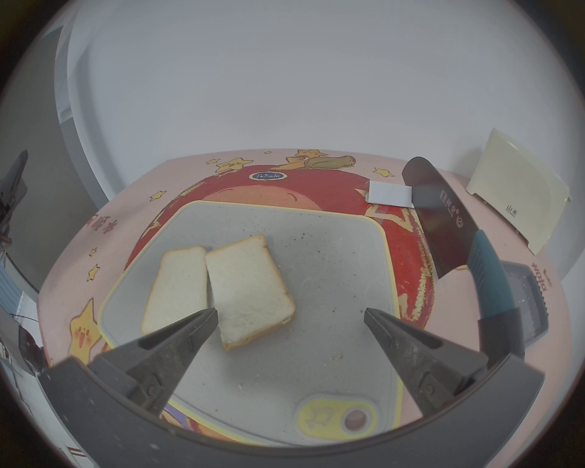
Is the spot at pixel <304, 345> farther from the camera than the spot at pixel <260, 276>?
[A] No
[B] Yes
Answer:
A
Which is closer to where the photo was taken from, the spot at pixel <403, 109> or the spot at pixel <375, 254>?
[A] the spot at pixel <403, 109>
[B] the spot at pixel <375, 254>
Answer:
B
Could you tell me how far apart the spot at pixel <359, 196> and the spot at pixel <310, 144> really are?
[A] 236 mm
[B] 70 mm
[C] 128 mm
Answer:
A
How do the spot at pixel <233, 348> and the spot at pixel <359, 196> compare, which is closer to the camera?
[A] the spot at pixel <359, 196>
[B] the spot at pixel <233, 348>
Answer:
B
Give an estimate of the distance between the spot at pixel <233, 348> and the spot at pixel <403, 109>.
[A] 234 mm
[B] 2033 mm
[C] 481 mm
[D] 989 mm
Answer:
C
Could you estimate how far the spot at pixel <310, 144> is from the camera?
[A] 360 mm
[B] 210 mm
[C] 617 mm
Answer:
A
Between the spot at pixel <304, 345> and the spot at pixel <375, 254>, what's the distance?
[A] 95 mm
[B] 47 mm
[C] 194 mm
[D] 395 mm
Answer:
A
